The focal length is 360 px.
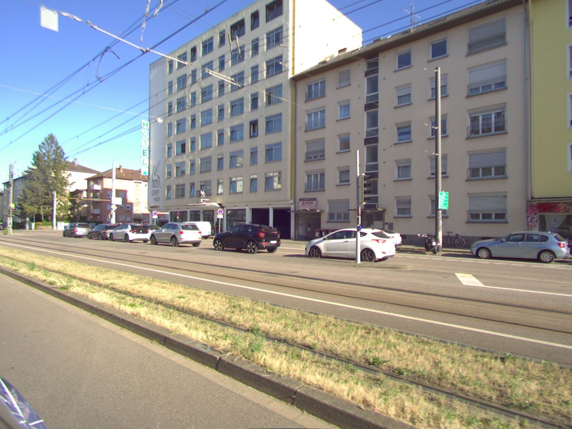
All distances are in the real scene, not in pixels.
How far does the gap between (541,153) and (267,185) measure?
22564mm

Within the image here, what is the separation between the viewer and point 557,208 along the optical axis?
20.2 m

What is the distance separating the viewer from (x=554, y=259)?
16.6 meters

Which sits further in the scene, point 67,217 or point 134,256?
point 67,217

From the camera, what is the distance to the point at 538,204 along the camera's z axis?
21.0 meters

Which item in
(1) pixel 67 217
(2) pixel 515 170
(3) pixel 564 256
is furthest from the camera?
(1) pixel 67 217

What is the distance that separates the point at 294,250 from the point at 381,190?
334 inches

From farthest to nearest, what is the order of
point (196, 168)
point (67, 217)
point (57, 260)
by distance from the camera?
point (67, 217) > point (196, 168) > point (57, 260)

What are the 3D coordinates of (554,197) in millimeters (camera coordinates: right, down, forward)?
(15512, -979, 20403)

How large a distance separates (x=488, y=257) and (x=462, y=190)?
6.84m

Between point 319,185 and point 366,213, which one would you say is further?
point 319,185

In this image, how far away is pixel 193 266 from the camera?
43.2 ft

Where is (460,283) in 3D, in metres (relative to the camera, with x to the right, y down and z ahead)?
(4.77, 1.82, 9.69)

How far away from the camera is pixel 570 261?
1730cm

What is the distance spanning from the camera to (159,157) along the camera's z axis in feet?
168

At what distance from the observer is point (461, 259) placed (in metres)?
19.4

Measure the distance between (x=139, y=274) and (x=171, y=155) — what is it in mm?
40333

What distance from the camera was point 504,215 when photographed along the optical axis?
73.1 ft

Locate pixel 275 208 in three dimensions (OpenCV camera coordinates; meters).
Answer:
(-1.01, -0.54, 35.57)

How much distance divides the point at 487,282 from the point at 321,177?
23169mm

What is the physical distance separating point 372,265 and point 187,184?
1418 inches

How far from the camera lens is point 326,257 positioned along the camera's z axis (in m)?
16.2

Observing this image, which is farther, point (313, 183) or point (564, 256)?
point (313, 183)
